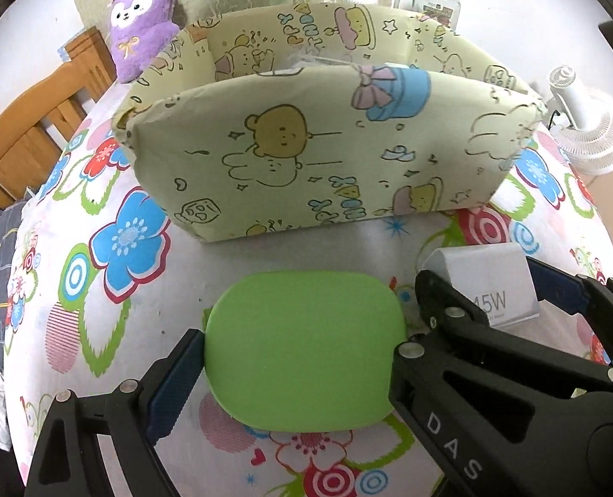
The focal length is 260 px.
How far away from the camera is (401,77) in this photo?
0.219ft

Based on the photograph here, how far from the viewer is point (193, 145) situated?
3.06 inches

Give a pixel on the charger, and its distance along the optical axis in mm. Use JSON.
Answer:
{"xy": [493, 287], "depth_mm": 95}

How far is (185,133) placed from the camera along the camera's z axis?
2.83 inches

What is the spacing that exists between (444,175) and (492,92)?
0.166 ft

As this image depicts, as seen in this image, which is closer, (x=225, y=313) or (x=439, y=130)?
(x=439, y=130)

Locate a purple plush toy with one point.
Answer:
(140, 19)

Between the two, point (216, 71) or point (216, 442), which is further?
point (216, 71)

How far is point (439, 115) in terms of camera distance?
0.079 metres

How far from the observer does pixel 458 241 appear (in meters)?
0.147

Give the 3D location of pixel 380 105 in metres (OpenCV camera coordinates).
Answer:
(0.024, -0.047, 0.074)

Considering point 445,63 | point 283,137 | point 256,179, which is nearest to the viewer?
point 283,137

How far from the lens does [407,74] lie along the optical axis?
6.6 cm

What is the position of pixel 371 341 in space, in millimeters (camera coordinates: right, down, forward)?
(27, 39, 101)

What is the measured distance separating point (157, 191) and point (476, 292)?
5.65 inches

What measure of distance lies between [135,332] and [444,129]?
193 millimetres

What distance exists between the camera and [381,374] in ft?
0.314

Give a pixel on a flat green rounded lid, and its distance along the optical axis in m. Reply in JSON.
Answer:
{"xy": [306, 346], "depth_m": 0.101}

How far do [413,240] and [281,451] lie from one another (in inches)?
5.49

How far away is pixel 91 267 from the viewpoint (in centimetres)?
15.1

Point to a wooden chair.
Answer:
[26,134]
